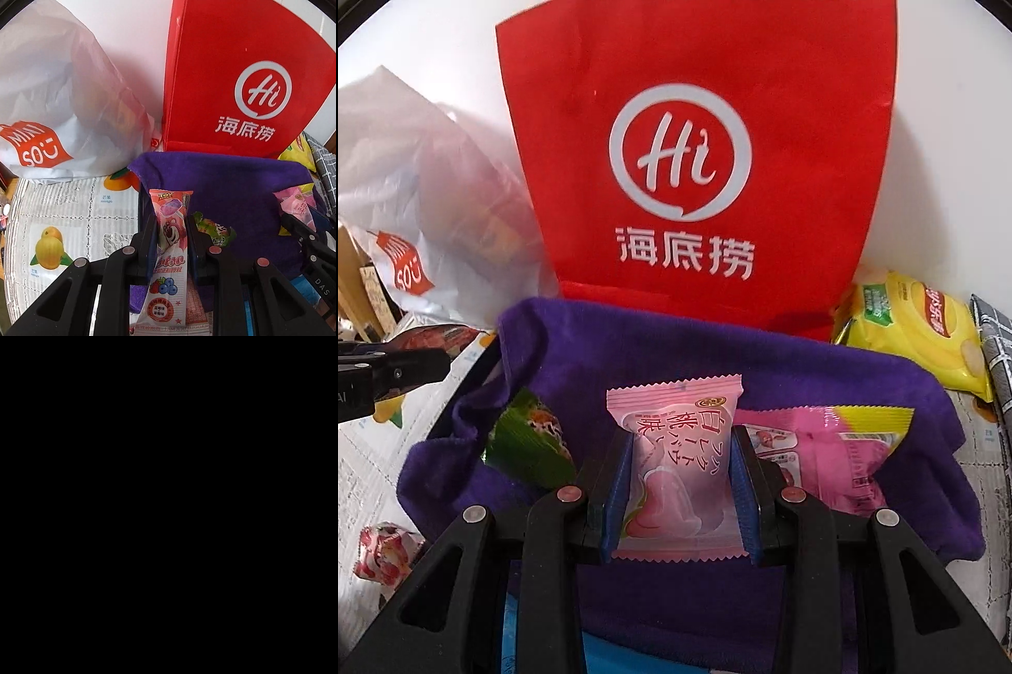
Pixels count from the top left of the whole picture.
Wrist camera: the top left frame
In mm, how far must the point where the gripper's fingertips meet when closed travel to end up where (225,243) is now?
63

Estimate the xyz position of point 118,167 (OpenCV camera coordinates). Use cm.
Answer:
(-7.1, -0.1, 22.2)

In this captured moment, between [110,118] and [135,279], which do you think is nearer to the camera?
[135,279]

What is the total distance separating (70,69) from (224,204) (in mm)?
249

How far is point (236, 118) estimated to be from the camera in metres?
0.19

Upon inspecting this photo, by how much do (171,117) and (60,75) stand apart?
0.14m

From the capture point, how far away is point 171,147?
231mm

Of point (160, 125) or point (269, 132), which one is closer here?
point (269, 132)

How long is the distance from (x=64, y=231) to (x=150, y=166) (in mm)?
157

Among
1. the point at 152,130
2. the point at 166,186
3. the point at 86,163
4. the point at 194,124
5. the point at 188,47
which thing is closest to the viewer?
the point at 188,47

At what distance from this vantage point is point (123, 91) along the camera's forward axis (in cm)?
17.7

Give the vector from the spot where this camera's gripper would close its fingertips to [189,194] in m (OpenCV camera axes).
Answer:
(0.017, -0.022, 0.006)

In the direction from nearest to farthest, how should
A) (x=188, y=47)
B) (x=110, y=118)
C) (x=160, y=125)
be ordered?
(x=188, y=47) → (x=110, y=118) → (x=160, y=125)

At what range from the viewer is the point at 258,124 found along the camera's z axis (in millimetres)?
192

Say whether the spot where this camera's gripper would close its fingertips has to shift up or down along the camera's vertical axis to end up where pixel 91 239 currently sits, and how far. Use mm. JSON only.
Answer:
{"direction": "down", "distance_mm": 49}

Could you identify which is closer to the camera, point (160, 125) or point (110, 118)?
point (110, 118)

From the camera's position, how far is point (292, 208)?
0.13 metres

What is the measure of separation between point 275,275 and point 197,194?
0.595 ft

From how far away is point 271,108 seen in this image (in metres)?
0.17

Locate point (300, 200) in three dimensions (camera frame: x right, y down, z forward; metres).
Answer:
(0.162, 0.036, 0.139)

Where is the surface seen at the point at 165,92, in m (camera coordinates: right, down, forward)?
(-0.004, -0.114, 0.222)

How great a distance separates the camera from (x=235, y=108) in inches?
6.90

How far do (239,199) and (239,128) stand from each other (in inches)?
4.33

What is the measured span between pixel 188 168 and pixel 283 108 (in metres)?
0.17

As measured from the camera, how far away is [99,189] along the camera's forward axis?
220 mm

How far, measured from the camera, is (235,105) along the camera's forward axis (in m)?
0.17

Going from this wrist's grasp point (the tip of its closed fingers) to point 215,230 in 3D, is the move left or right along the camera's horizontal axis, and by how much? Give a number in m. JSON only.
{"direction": "right", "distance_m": 0.050}
